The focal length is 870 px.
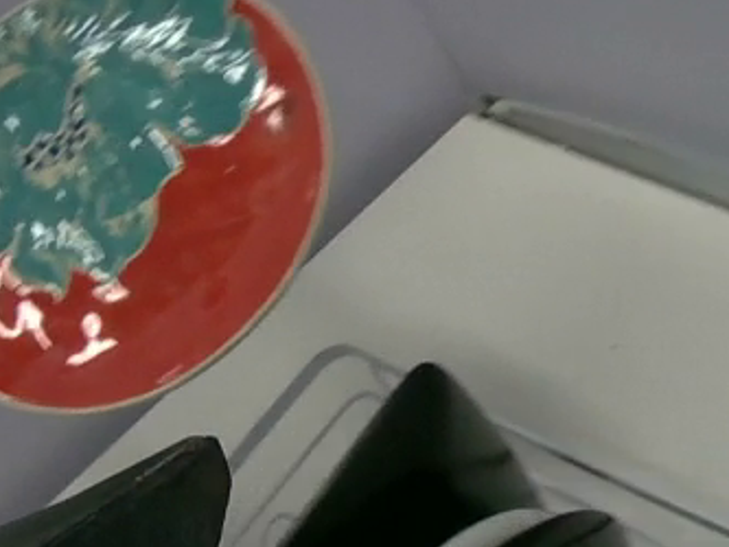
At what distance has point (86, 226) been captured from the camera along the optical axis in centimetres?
39.3

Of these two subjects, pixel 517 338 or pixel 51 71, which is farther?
pixel 517 338

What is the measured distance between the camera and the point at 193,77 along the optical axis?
382 mm

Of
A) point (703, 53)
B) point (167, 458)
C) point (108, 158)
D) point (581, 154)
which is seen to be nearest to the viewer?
point (167, 458)

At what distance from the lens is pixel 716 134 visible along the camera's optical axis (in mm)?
583

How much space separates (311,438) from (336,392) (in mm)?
40

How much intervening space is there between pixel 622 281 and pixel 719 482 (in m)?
0.17

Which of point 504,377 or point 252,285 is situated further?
point 504,377

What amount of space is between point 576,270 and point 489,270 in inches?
2.89

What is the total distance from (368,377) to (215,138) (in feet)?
0.96

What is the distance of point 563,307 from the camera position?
0.58 m

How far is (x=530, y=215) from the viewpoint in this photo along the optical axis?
660 mm

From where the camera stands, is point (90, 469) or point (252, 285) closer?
point (252, 285)

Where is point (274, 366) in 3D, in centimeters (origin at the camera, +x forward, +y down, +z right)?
(70.0, 7.5, -7.0)

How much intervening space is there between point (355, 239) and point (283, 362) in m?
0.13

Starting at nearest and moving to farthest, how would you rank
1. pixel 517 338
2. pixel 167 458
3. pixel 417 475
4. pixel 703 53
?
pixel 167 458 → pixel 417 475 → pixel 703 53 → pixel 517 338

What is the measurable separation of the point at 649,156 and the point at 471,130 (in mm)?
193

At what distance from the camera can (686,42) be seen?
1.754 ft

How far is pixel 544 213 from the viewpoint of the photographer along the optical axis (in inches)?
25.75

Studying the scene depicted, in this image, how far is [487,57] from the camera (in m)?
0.79

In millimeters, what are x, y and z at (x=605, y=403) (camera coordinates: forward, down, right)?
(505, 79, 146)

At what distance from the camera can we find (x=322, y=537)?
283 millimetres

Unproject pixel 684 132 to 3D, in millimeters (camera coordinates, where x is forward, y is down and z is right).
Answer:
(615, -104, 234)
